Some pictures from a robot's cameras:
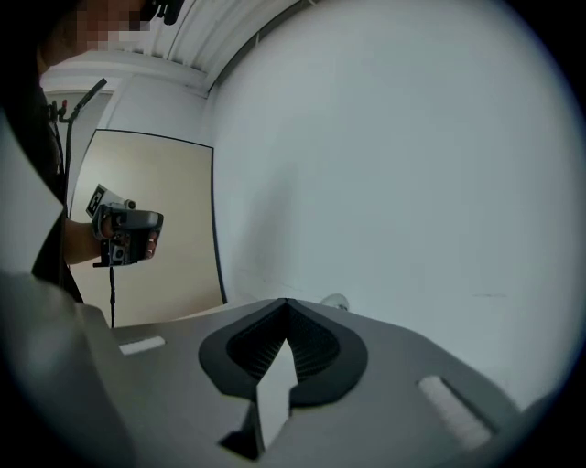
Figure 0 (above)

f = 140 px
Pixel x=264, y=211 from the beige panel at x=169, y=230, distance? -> Approx. 62.8 cm
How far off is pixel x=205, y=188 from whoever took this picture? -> Approx. 86.4 cm
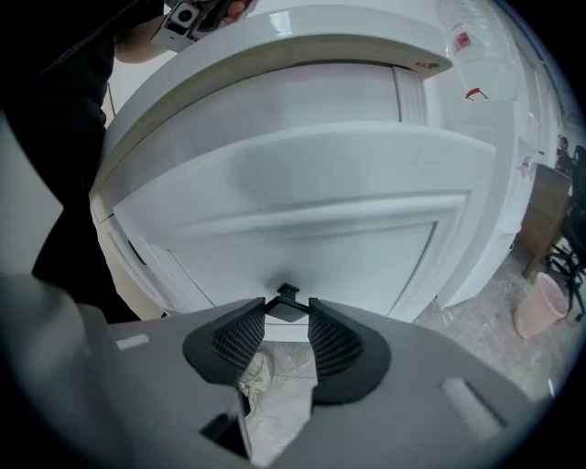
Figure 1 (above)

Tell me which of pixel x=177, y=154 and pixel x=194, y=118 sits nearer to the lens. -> Pixel x=194, y=118
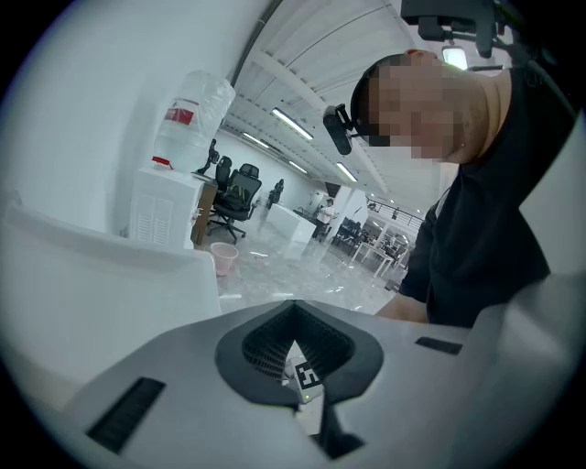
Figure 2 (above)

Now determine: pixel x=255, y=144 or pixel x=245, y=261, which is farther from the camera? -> Pixel x=255, y=144
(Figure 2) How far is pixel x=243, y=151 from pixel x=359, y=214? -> Approx. 533.6 cm
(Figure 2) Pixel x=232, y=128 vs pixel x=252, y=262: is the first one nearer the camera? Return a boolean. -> False
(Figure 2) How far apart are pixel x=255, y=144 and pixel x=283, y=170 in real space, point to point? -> Approx. 155.3 cm
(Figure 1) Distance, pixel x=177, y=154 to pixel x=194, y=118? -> Approx. 5.1 cm
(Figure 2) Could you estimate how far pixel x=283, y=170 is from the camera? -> Approx. 534.2 cm
